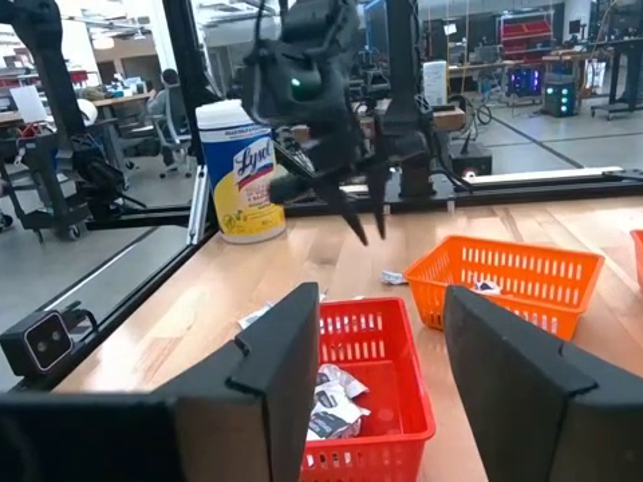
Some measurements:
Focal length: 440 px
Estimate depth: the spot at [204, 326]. 497 millimetres
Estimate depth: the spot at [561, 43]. 3934 millimetres
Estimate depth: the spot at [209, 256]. 702 millimetres
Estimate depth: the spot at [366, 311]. 372 millimetres
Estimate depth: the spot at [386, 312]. 369 millimetres
